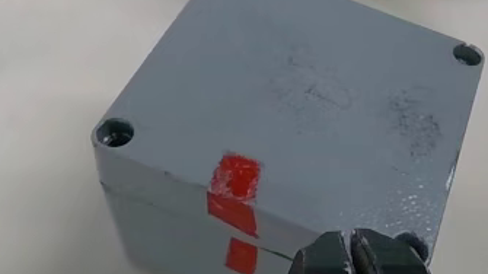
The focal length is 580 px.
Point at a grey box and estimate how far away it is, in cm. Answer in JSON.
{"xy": [278, 77], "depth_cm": 13.5}
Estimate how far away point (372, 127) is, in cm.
13.1
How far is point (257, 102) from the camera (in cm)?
13.0
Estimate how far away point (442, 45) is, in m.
0.15
